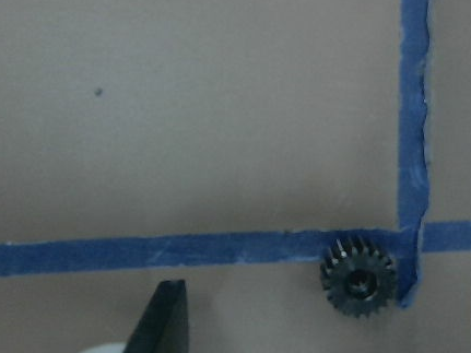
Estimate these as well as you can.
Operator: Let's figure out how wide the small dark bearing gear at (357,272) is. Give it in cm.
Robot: 2.5 cm
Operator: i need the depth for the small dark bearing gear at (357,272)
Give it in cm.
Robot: 16.4 cm
